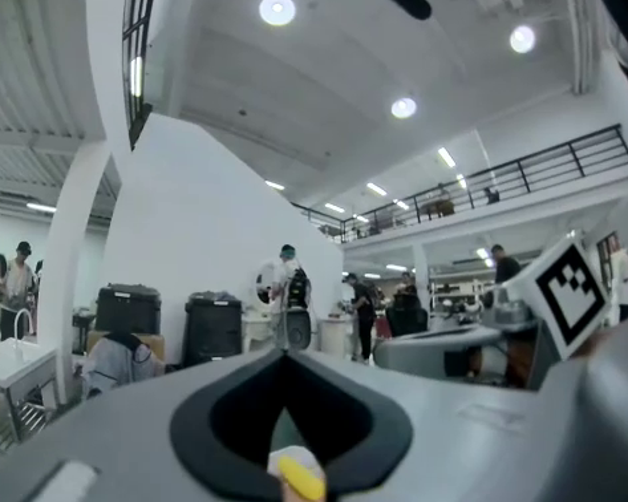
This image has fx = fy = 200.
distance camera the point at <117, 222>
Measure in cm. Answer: around 166.1 cm
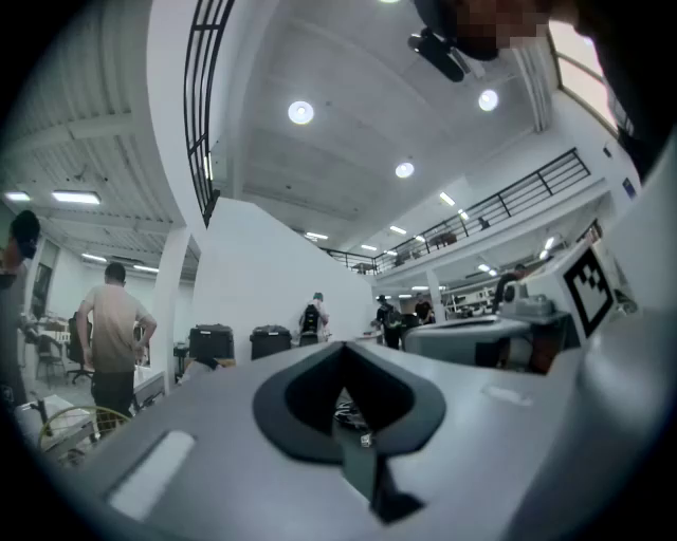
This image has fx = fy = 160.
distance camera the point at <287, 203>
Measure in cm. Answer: around 646.9 cm
